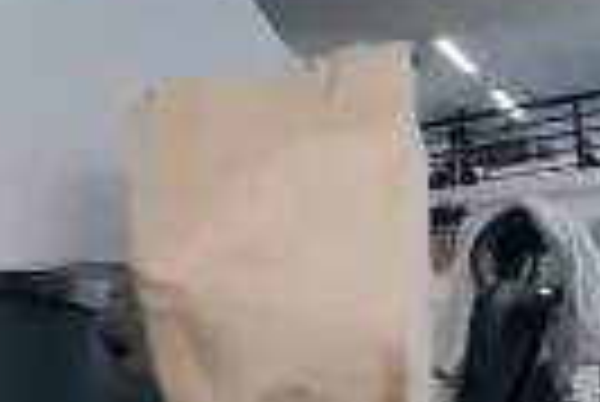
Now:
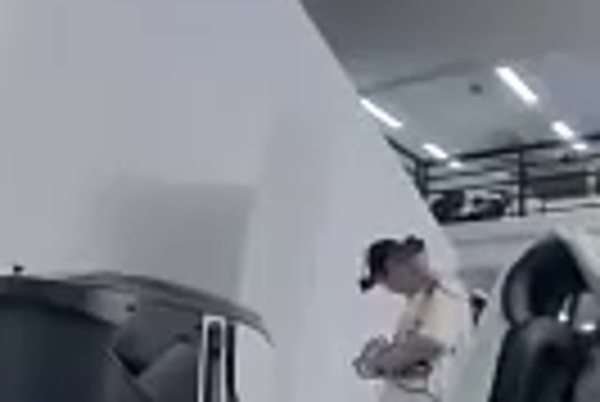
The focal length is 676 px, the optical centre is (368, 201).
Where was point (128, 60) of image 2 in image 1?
[76, 48]
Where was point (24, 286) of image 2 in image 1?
[4, 279]
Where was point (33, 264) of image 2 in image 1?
[5, 257]
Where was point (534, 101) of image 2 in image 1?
[473, 71]
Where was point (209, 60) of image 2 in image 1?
[156, 45]
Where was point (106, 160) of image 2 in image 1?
[59, 149]
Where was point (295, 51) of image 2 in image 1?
[239, 32]
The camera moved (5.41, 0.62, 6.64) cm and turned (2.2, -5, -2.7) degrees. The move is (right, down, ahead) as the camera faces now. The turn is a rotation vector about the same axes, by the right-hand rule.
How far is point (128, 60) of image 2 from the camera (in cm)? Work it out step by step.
Match in image 1: (76, 48)
Lens distortion: too large to triangulate
Depth by eye ≈ 283.3 cm
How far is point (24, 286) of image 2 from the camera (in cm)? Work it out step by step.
Match in image 1: (4, 279)
Lens distortion: too large to triangulate
Depth by eye ≈ 123.5 cm
